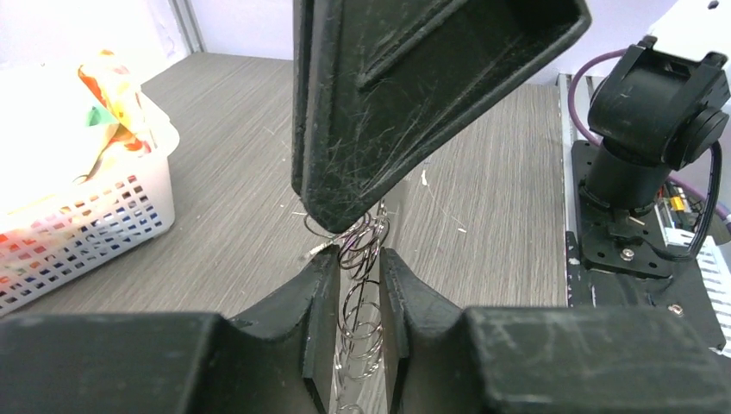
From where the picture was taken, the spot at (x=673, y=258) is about 322 mm away.
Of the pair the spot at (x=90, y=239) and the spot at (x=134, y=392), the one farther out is the spot at (x=90, y=239).
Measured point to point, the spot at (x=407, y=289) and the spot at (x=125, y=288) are 339 mm apart.
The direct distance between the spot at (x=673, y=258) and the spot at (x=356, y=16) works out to 374 mm.
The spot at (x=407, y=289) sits 96 mm from the camera.
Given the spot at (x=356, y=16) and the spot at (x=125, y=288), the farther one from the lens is the spot at (x=125, y=288).
